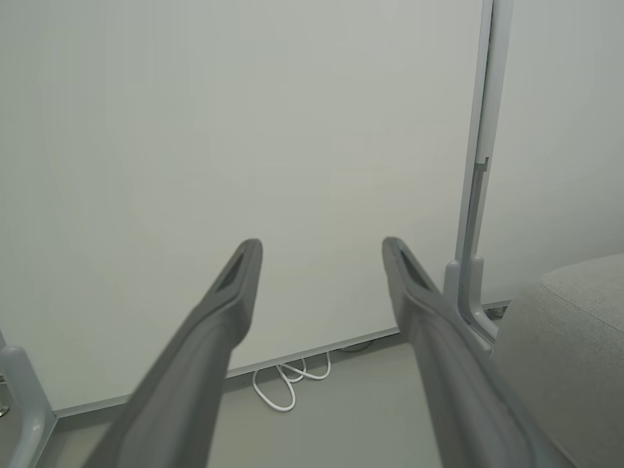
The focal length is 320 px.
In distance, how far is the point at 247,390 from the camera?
0.78m

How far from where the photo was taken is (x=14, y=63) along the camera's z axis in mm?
459

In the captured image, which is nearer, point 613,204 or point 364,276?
point 364,276

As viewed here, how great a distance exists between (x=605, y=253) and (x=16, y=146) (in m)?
1.52

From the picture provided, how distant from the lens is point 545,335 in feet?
1.58

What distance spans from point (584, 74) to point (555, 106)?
11.1 cm

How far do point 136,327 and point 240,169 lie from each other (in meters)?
0.37

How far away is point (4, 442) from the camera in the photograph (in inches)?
26.84

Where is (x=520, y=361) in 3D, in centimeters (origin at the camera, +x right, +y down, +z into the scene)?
(36.1, 22.2, 53.0)

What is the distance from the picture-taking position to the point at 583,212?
2.895 ft

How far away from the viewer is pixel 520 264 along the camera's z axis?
0.89 metres

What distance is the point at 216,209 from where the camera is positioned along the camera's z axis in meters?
0.61

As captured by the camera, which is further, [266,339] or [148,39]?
[266,339]

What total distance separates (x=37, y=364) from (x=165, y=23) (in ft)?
2.17

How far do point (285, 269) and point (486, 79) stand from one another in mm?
611

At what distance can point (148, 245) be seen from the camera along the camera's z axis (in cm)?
60.0

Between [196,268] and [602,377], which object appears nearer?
[602,377]

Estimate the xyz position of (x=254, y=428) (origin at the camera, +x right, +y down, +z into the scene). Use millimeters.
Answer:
(-120, 410, 687)

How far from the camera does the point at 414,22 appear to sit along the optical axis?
1.909ft

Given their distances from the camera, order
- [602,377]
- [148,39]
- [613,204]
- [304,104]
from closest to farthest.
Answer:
[602,377]
[148,39]
[304,104]
[613,204]

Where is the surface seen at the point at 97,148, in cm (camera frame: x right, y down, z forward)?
(-34.8, -13.9, 52.5)

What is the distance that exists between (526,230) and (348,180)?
22.24 inches

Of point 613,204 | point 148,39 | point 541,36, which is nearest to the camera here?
point 148,39
